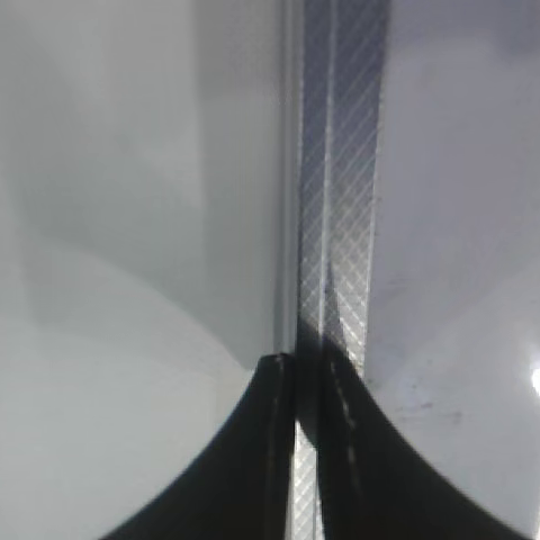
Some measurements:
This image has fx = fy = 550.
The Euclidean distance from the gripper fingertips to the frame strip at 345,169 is 2.1in.
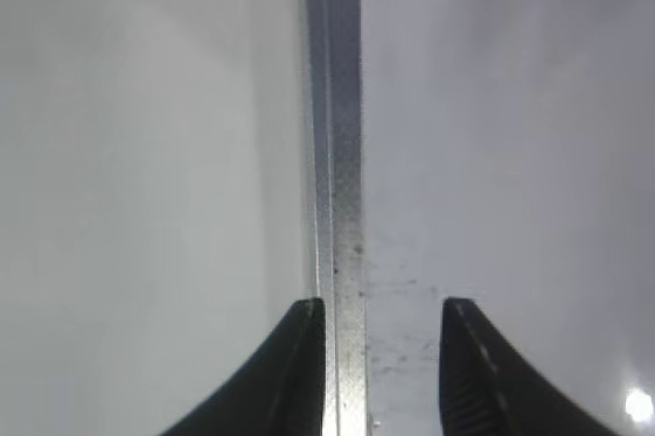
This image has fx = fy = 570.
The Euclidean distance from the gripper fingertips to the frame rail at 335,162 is 3.3in.
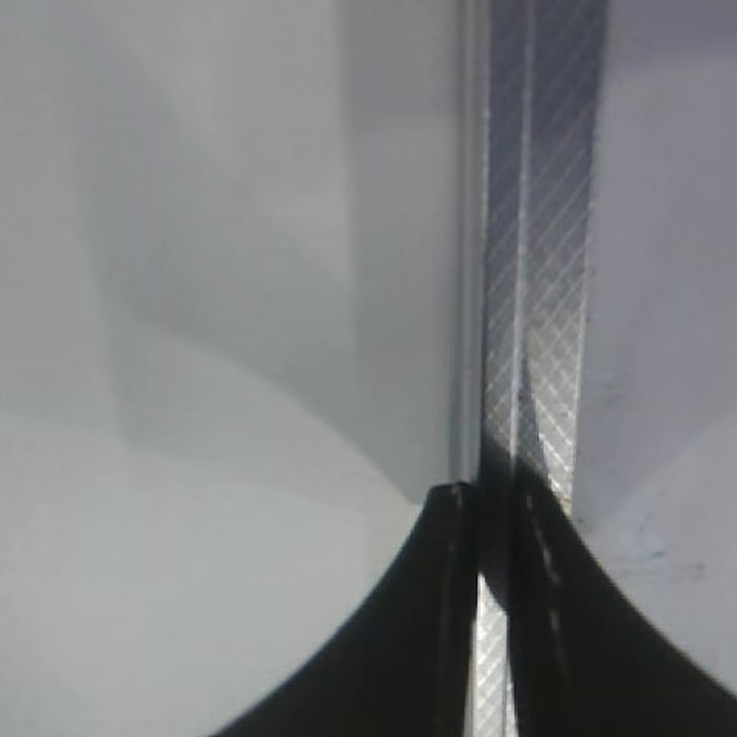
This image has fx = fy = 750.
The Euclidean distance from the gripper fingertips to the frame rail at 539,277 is 1.8in.
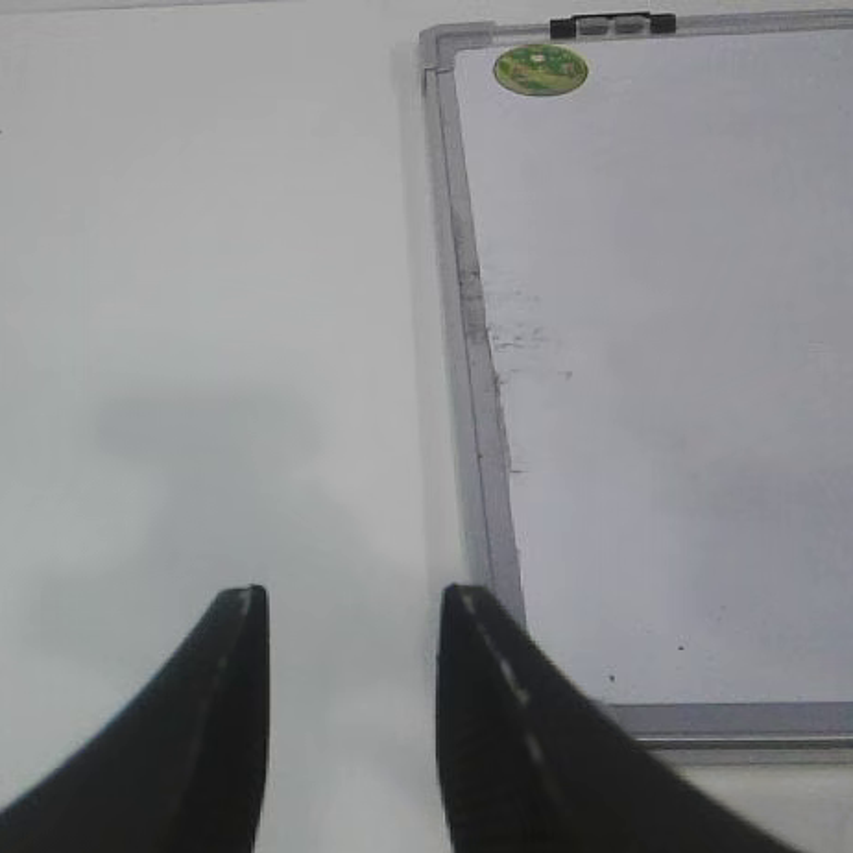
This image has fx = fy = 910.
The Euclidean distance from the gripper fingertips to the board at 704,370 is 13.0in.
